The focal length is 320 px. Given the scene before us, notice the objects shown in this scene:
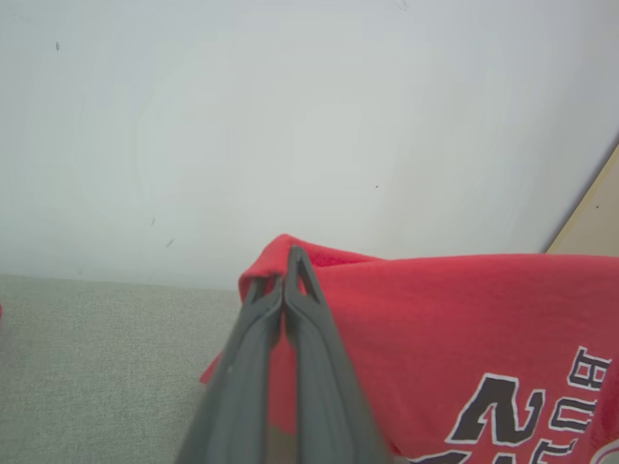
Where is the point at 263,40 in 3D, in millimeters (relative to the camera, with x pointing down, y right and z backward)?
(-274, -66, -452)

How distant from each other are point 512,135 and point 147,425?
924mm

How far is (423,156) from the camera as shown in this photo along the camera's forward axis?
2.291ft

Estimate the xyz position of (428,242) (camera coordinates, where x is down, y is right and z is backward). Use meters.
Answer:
(0.028, 0.303, -0.832)

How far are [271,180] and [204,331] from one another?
11.56 inches

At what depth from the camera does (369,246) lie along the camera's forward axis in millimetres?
731

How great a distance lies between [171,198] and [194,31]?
23.2cm

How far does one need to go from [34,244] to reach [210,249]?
255 millimetres

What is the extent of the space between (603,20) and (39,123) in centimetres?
115.9

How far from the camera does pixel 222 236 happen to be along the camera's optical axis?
54.1 cm

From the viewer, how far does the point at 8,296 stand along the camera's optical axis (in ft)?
0.898

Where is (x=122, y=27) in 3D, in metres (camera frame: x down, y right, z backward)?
(-0.251, -0.226, -0.363)

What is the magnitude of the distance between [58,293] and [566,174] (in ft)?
4.065

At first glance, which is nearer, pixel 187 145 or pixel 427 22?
pixel 187 145

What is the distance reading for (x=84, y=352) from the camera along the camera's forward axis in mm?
252

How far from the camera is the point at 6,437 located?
0.563 ft

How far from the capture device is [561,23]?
0.706m

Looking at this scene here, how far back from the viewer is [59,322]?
0.270m

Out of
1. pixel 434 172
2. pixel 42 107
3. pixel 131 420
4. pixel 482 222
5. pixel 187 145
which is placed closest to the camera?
pixel 131 420

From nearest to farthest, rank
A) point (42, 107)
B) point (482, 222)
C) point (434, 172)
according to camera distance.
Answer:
1. point (42, 107)
2. point (434, 172)
3. point (482, 222)

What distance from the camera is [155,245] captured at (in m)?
0.487

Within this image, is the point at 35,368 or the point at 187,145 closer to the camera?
the point at 35,368

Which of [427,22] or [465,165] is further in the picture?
[465,165]
